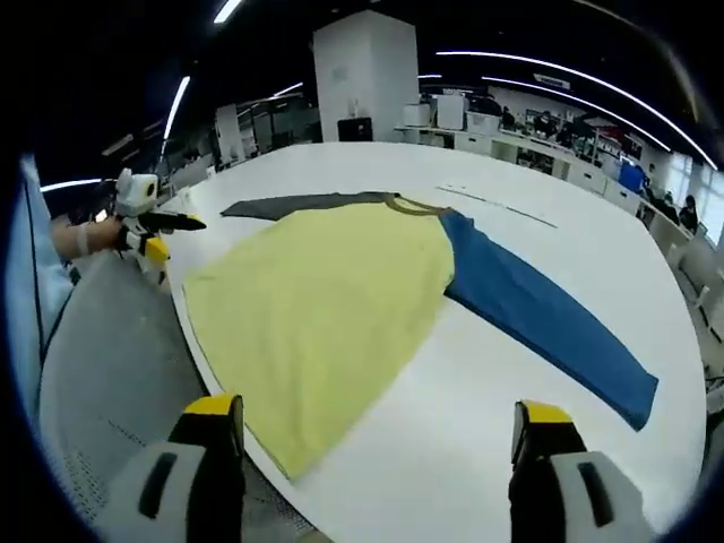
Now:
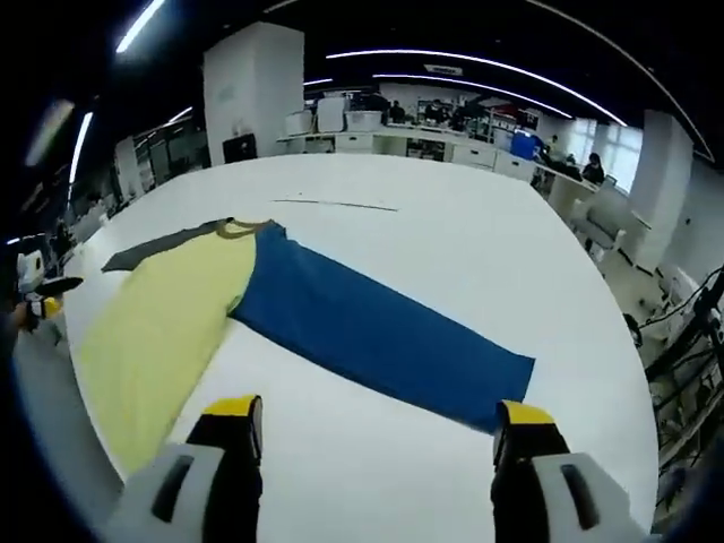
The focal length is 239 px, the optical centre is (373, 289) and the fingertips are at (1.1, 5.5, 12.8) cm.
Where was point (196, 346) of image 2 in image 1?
[404, 316]
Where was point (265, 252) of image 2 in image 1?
[459, 238]
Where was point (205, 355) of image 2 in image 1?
[421, 328]
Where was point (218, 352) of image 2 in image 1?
[435, 326]
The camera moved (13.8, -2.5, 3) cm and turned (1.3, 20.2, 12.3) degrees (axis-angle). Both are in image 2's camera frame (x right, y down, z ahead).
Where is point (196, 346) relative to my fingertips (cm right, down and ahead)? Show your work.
Match in image 1: (404, 316)
Lens distortion: too large to triangulate
Estimated depth ≈ 19.2 cm
Right of the camera ≈ -18.3 cm
Down from the camera ≈ 5.9 cm
From the fingertips = (right, down, depth) - fingertips = (-18.3, 5.9, 19.2) - (1.1, 5.5, 12.8) = (-19.4, 0.4, 6.4) cm
Between the fingers? no
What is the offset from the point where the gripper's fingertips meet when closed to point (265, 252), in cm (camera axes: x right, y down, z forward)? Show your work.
Match in image 1: (459, 238)
Lens distortion: too large to triangulate
Estimated depth ≈ 30.9 cm
Right of the camera ≈ -15.3 cm
Down from the camera ≈ -5.2 cm
From the fingertips = (right, down, depth) - fingertips = (-15.3, -5.2, 30.9) - (1.1, 5.5, 12.8) = (-16.4, -10.7, 18.1) cm
Between the fingers? no
